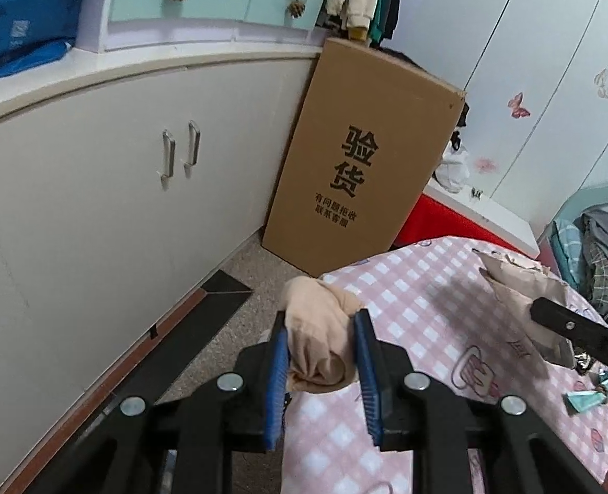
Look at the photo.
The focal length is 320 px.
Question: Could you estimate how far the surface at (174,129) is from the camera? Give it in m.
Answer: Relative to the camera, the surface at (174,129) sits at a depth of 0.537 m.

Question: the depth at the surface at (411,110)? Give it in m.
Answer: The distance from the camera to the surface at (411,110) is 0.795 m.

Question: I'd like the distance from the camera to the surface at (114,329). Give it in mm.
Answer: The distance from the camera to the surface at (114,329) is 657 mm.

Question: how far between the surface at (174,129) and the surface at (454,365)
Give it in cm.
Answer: Taking depth into account, the surface at (174,129) and the surface at (454,365) are 56.9 cm apart.

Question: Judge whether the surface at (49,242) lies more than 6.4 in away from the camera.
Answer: yes

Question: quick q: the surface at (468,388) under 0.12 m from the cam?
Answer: no

